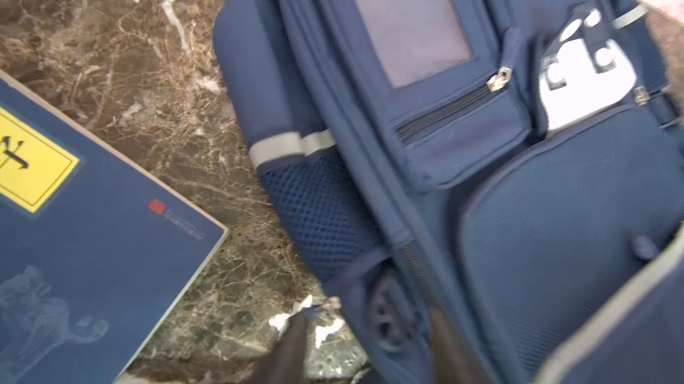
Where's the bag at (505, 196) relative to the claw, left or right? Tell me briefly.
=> The answer is right.
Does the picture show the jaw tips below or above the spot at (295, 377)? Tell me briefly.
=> The jaw tips appear above the spot at (295, 377) in the picture.
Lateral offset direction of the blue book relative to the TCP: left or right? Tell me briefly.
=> The blue book? left.
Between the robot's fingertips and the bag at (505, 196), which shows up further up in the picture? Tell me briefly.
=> In the picture, the bag at (505, 196) appears further up.
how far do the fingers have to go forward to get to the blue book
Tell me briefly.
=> 2 inches more.
